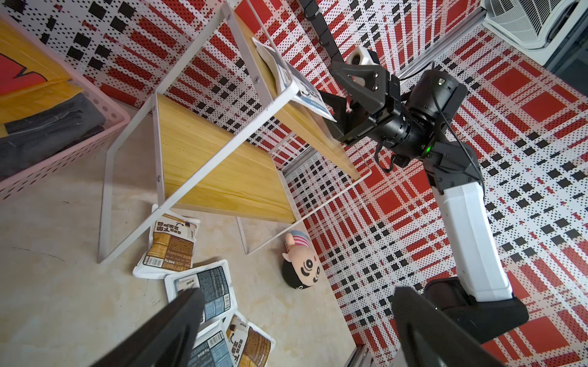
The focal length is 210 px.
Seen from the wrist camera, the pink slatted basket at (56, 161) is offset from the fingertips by 31.4 centimetres left.
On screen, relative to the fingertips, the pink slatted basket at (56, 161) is higher.
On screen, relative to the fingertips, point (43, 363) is lower.
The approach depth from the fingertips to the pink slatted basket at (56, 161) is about 18.9 centimetres.
